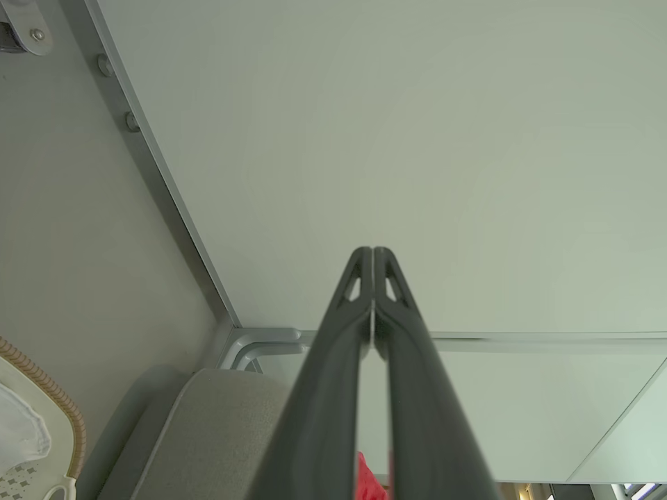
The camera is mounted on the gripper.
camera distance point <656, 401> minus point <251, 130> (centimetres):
38.1
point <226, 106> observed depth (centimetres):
55.7
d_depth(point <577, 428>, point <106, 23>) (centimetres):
52.8
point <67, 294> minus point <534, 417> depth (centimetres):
-47.7
